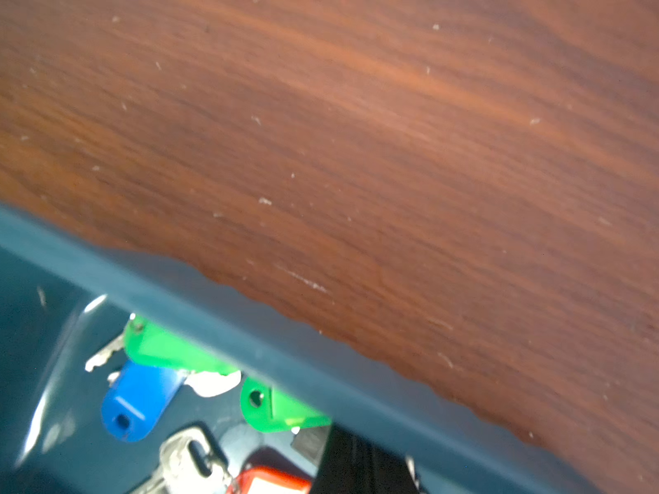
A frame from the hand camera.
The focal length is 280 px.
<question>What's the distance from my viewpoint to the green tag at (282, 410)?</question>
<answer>About 0.109m.</answer>
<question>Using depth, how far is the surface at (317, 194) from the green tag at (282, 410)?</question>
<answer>Best guess: 0.082m.</answer>
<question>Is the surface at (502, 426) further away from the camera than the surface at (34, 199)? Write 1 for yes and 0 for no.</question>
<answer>0</answer>
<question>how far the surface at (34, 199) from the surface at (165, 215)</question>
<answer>Estimated: 0.060m.</answer>
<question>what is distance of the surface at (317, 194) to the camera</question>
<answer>It's roughly 0.120m from the lens.</answer>
